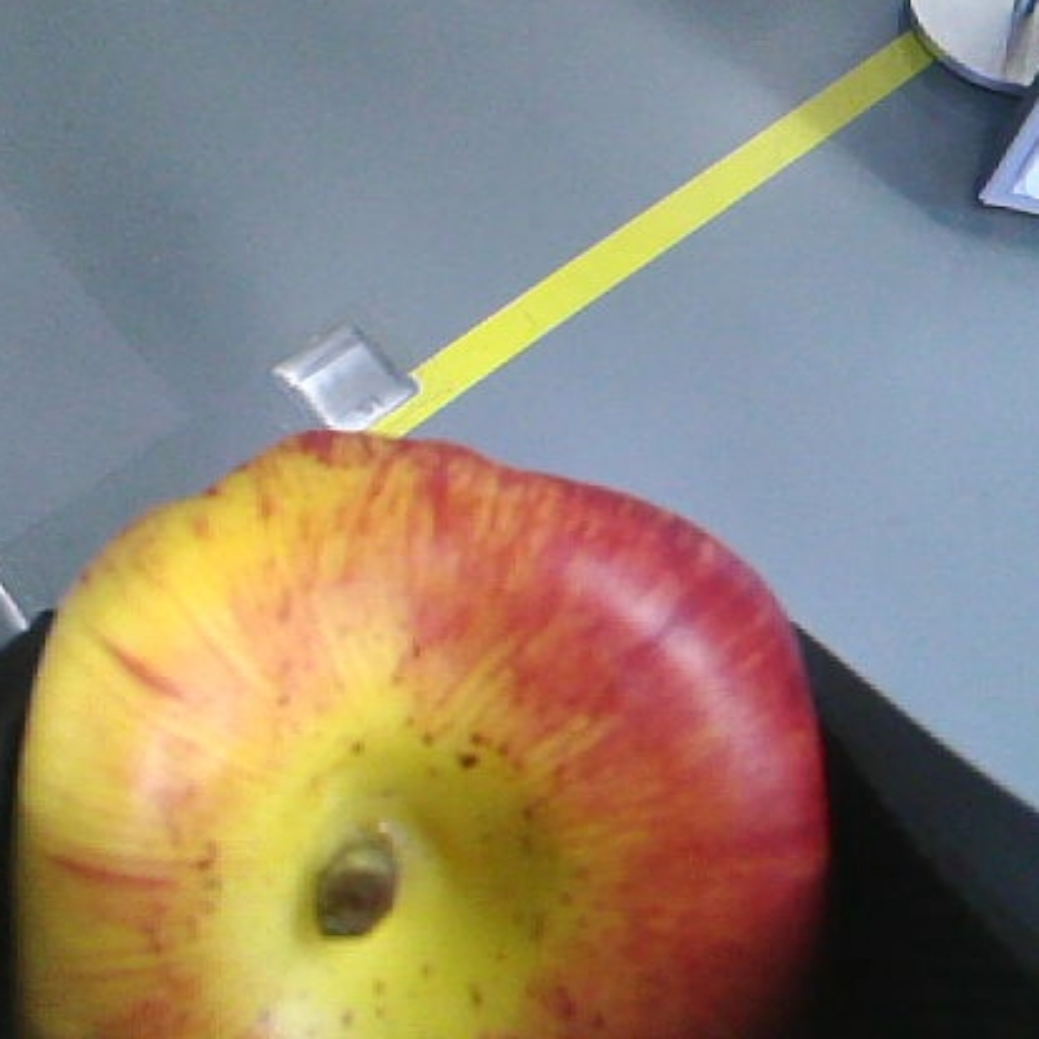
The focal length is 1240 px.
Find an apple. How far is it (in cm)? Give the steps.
Location: (456, 662)
Edge pixels: (26, 735), (816, 735)
Size in the image = 816 - 26 = 790 px
Actual size ≈ 5.9 cm
Depth = focal length · actual size / size in the image = 1240 · 5.9 / 790 = 9.3 cm
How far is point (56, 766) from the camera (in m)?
0.09
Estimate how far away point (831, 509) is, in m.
1.22
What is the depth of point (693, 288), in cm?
135.4
